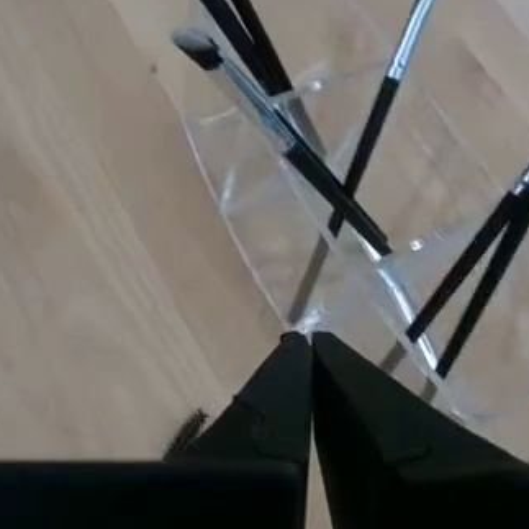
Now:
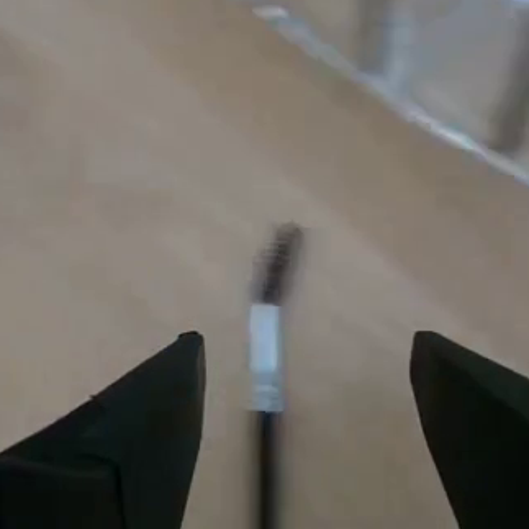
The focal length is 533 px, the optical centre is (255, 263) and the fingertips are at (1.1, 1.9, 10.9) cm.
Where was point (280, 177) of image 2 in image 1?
[206, 372]
